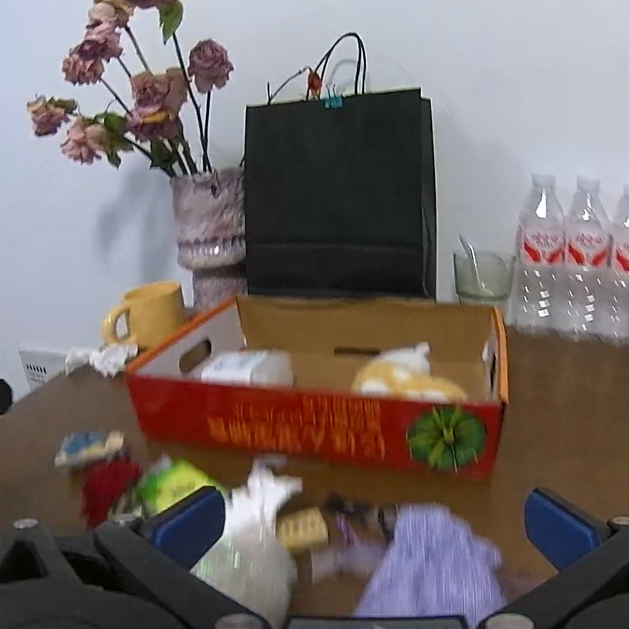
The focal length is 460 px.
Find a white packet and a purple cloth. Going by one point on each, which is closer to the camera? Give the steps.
White packet: pixel (249, 366), depth ≈ 43.5 cm
Purple cloth: pixel (431, 561), depth ≈ 23.8 cm
Compare the depths: 23.8 < 43.5
Closer: purple cloth
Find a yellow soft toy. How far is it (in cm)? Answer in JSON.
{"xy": [407, 379], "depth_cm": 38.0}
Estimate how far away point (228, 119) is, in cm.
64.9
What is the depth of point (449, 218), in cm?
63.3
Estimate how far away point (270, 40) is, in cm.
57.0
